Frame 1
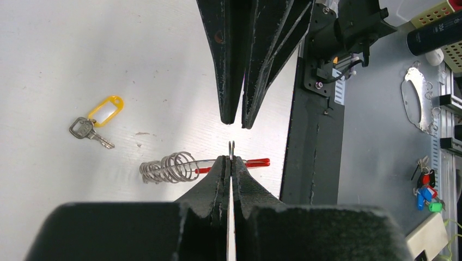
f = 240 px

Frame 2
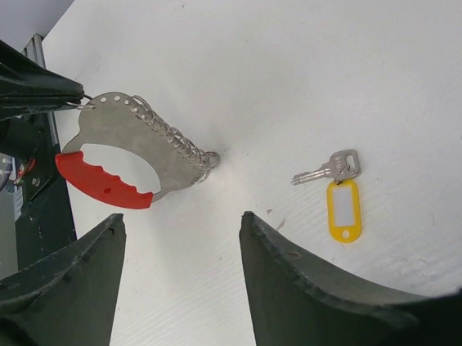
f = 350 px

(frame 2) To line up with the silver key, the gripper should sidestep right.
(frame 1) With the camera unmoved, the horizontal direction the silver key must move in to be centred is right.
